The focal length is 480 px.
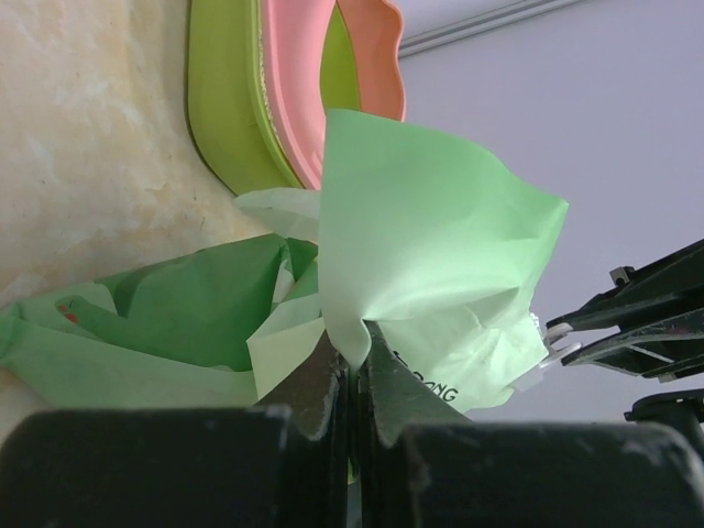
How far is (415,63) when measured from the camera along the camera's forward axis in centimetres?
102.1

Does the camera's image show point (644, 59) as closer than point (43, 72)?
No

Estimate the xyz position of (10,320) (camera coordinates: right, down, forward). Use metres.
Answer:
(-0.148, 0.025, 0.205)

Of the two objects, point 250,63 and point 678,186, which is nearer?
point 250,63

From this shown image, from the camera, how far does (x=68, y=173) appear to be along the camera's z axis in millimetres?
269

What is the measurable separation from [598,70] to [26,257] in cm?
99.5

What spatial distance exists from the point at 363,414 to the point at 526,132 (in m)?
0.98

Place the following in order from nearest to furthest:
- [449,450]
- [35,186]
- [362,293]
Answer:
[449,450]
[362,293]
[35,186]

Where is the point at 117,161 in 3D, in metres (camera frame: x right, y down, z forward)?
(-0.152, -0.067, 0.307)

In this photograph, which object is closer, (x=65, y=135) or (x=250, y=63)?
(x=65, y=135)

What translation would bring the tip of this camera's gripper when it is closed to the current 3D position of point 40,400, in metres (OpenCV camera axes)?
(-0.151, 0.047, 0.078)

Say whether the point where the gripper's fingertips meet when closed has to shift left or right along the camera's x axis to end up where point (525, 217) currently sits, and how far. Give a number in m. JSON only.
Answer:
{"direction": "right", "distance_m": 0.052}

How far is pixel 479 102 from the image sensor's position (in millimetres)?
974

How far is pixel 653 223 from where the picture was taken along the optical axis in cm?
86.6

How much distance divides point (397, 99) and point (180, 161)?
331 millimetres

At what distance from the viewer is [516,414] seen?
0.93 metres

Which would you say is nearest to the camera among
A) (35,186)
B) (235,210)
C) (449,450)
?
(449,450)

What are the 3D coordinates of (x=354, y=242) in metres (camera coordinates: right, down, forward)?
(0.001, -0.005, 0.122)

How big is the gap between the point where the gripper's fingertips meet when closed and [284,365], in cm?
3.7

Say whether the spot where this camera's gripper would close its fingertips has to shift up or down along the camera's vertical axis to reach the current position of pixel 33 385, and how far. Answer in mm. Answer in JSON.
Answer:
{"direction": "down", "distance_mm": 36}

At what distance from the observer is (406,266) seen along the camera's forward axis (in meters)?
0.12

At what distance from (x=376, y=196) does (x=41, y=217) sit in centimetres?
20.9

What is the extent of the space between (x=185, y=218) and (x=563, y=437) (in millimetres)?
362

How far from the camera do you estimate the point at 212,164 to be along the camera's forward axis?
1.298 feet

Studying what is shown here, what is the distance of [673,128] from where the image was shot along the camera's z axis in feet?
2.82

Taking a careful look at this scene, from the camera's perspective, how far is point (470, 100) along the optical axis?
981mm

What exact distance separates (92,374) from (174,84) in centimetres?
26.4
